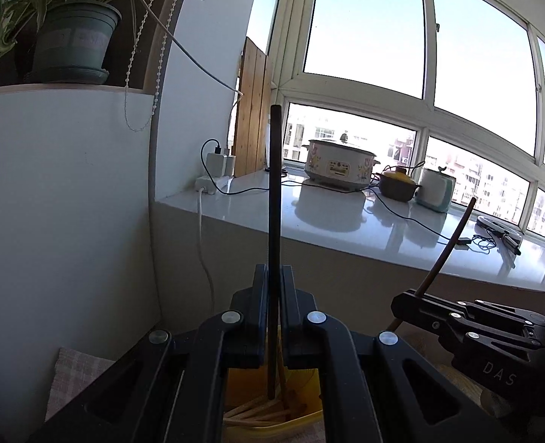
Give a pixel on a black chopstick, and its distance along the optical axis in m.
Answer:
(273, 216), 0.101 m

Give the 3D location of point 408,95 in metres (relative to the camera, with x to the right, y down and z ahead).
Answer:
(0.612, -0.557, 0.799)

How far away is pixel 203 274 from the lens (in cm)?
41.3

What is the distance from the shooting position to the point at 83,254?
0.872ft

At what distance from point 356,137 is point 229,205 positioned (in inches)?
31.07

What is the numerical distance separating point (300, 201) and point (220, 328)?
0.494m

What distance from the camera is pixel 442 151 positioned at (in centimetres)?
85.8

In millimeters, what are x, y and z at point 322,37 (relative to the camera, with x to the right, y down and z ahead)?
(236, -855, 816)

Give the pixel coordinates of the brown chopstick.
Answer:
[446, 250]

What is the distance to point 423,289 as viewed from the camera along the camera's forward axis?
129mm

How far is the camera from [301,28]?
2.641 feet

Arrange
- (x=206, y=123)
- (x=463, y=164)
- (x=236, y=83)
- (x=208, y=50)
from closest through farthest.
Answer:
(x=208, y=50), (x=206, y=123), (x=236, y=83), (x=463, y=164)

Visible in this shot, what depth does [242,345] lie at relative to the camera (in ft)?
0.230

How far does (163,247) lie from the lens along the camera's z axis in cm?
42.9

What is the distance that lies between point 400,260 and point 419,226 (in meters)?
0.265

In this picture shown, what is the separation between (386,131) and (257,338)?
1.095 metres

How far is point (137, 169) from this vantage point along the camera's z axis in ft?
1.140

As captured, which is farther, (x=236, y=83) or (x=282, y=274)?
(x=236, y=83)

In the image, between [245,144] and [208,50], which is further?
[245,144]

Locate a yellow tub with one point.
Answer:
(296, 420)
